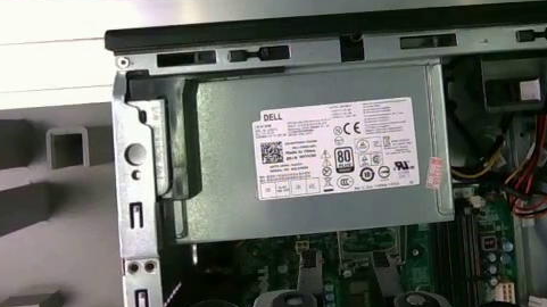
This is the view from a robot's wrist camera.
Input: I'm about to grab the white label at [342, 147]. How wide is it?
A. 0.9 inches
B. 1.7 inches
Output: B. 1.7 inches
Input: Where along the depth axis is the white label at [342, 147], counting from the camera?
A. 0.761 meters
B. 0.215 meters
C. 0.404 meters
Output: B. 0.215 meters
